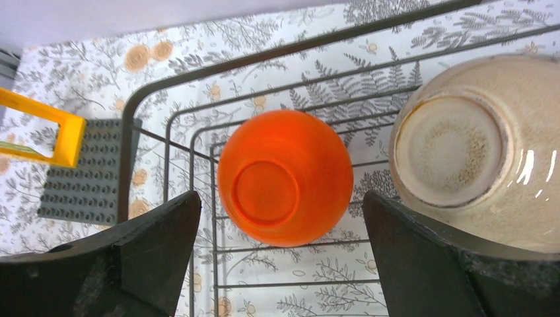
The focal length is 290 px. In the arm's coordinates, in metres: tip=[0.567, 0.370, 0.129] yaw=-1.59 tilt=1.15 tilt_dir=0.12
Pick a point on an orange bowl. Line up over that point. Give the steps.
Orange bowl: at (286, 174)
Where the gripper would land: (298, 203)
Error right in the picture ≈ -0.006 m
Error up in the picture ≈ 0.018 m
Picture right, in the arm's axes = (cos(yaw), sin(yaw)) = (cos(-1.59), sin(-1.59)) = (-0.019, -1.000)
Picture up, in the arm's axes = (-sin(yaw), cos(yaw)) = (1.000, -0.019)
Move = error right · picture right + error up · picture up = -0.006 · (-0.019, -1.000) + 0.018 · (1.000, -0.019) = (0.018, 0.006) m
Target = tip + move = (0.567, 0.370) + (0.018, 0.006) = (0.585, 0.376) m
Length of the move = √(0.018² + 0.006²) = 0.019 m
Lined up to begin with (within 0.02 m)? 0.019 < 0.02, so yes
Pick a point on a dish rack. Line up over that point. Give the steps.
Dish rack: at (339, 36)
Where the gripper would land: (298, 203)
Error right in the picture ≈ 0.033 m
Error up in the picture ≈ 0.100 m
Picture right, in the arm's axes = (cos(yaw), sin(yaw)) = (cos(-1.59), sin(-1.59)) = (-0.019, -1.000)
Picture up, in the arm's axes = (-sin(yaw), cos(yaw)) = (1.000, -0.019)
Move = error right · picture right + error up · picture up = 0.033 · (-0.019, -1.000) + 0.100 · (1.000, -0.019) = (0.099, -0.035) m
Target = tip + move = (0.567, 0.370) + (0.099, -0.035) = (0.666, 0.335) m
Length of the move = √(0.099² + (-0.035)²) = 0.105 m
Lined up to begin with (within 0.02 m)? 0.105 ≥ 0.02, so no
